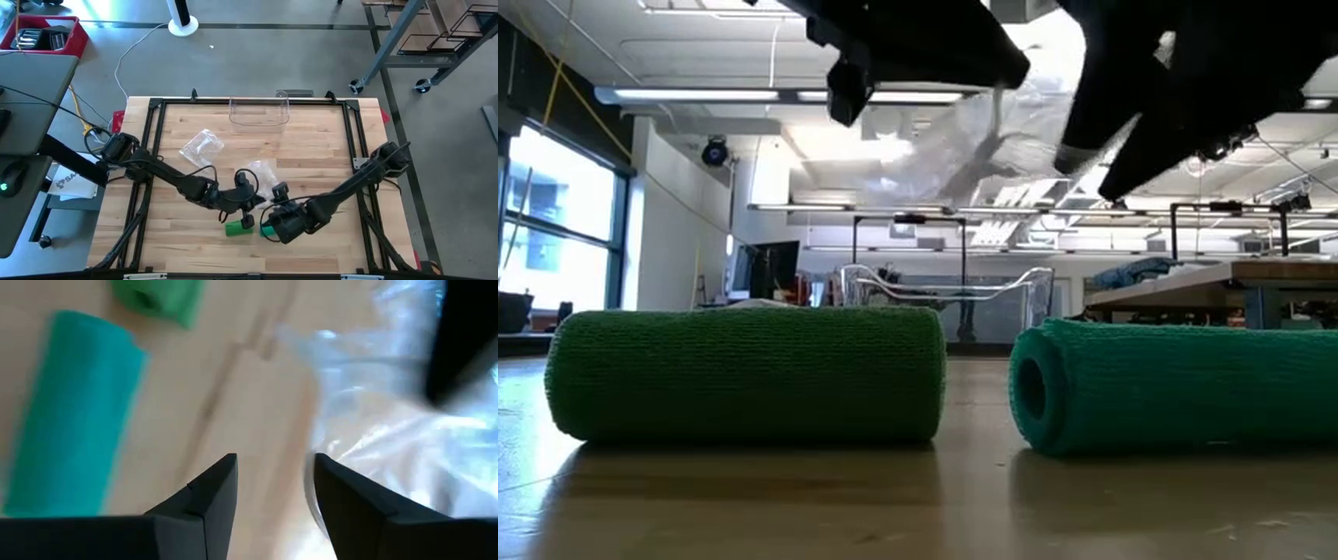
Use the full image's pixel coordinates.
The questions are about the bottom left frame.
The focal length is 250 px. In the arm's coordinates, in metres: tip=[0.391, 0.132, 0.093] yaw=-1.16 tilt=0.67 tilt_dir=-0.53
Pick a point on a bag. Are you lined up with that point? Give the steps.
Bag: pixel (389, 420)
Where the gripper would land if lowered vertically: (195, 446)
Offset right in the picture ≈ 0.282 m
Offset up in the picture ≈ 0.023 m
Picture right, in the arm's axes = (cos(yaw), sin(yaw)) = (cos(-1.16), sin(-1.16)) = (0.399, -0.917)
Picture up, in the arm's axes = (-sin(yaw), cos(yaw)) = (0.917, 0.399)
Move = offset right * picture right + offset up * picture up = 0.282 * (0.399, -0.917) + 0.023 * (0.917, 0.399) = (0.134, -0.249) m
Target = tip + move = (0.391, 0.132) + (0.134, -0.249) = (0.525, -0.117) m
Distance to move = sqrt(0.134^2 + (-0.249)^2) = 0.283 m
Lined up (within 0.02 m)? 0.283 >= 0.02, so no
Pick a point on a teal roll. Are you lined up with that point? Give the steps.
Teal roll: pixel (71, 412)
Where the gripper would land if lowered vertically: (195, 446)
Offset right in the picture ≈ -0.077 m
Offset up in the picture ≈ 0.023 m
Picture right, in the arm's axes = (cos(yaw), sin(yaw)) = (cos(-1.16), sin(-1.16)) = (0.399, -0.917)
Picture up, in the arm's axes = (-sin(yaw), cos(yaw)) = (0.917, 0.399)
Move = offset right * picture right + offset up * picture up = -0.077 * (0.399, -0.917) + 0.023 * (0.917, 0.399) = (-0.010, 0.080) m
Target = tip + move = (0.391, 0.132) + (-0.010, 0.080) = (0.381, 0.212) m
Distance to move = sqrt((-0.010)^2 + 0.080^2) = 0.081 m
Lined up (within 0.02 m)? 0.081 >= 0.02, so no
